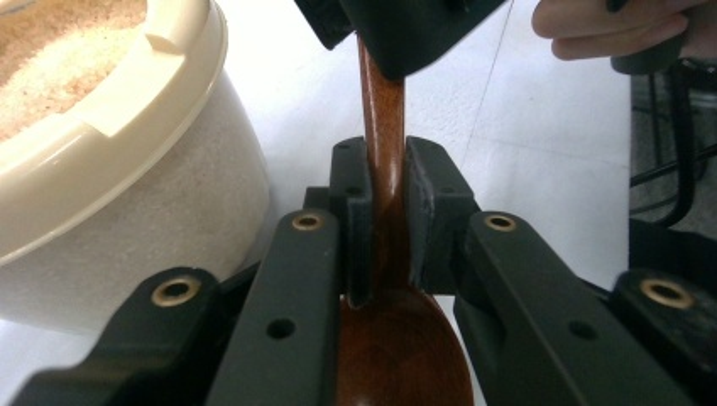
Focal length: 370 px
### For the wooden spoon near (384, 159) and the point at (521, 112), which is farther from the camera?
the point at (521, 112)

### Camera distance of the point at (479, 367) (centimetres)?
around 7.1 cm

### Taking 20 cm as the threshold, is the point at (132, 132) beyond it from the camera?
no

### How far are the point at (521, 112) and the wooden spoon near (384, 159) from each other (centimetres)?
around 23.6 cm

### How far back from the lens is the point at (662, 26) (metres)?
around 0.157 m

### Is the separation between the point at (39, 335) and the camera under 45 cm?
yes

